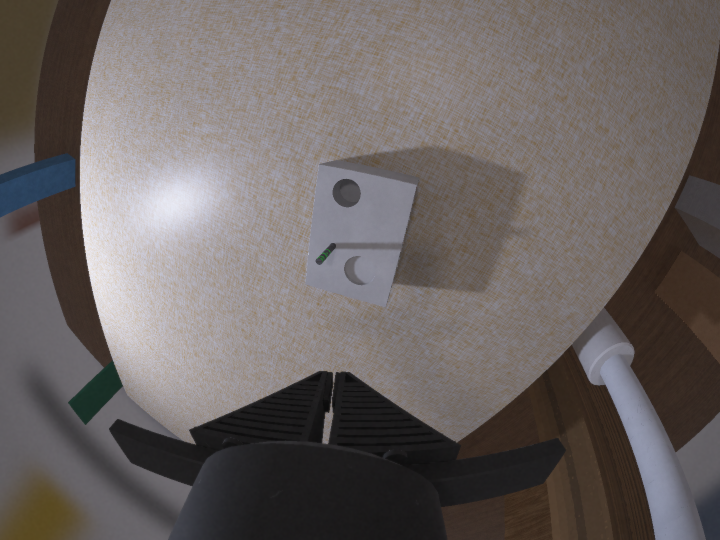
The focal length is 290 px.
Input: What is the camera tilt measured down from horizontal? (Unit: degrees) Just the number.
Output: 61
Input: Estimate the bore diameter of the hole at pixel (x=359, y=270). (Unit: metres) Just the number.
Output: 0.03
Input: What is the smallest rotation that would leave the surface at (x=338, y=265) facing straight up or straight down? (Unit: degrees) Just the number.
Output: 1
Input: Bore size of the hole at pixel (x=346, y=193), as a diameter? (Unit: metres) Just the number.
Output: 0.03
